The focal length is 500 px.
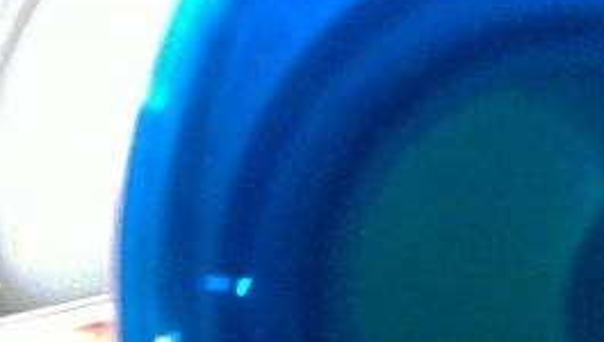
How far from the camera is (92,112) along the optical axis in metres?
0.214

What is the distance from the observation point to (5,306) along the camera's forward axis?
0.201m

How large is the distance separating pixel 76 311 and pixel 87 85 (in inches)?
3.81

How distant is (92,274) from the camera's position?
0.666 feet

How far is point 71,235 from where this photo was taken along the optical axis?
206mm

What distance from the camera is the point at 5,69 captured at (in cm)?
21.7

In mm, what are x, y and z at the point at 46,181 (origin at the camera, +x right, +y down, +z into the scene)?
(-104, 5, 210)

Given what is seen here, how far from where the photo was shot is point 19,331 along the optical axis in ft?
0.549

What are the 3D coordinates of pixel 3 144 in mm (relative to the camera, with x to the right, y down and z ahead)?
(-122, -10, 212)

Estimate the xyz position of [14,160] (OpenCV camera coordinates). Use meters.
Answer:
(-0.117, -0.004, 0.211)

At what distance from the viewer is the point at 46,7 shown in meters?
0.221

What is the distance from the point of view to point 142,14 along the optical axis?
22.1cm

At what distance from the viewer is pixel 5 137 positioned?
21.2 centimetres
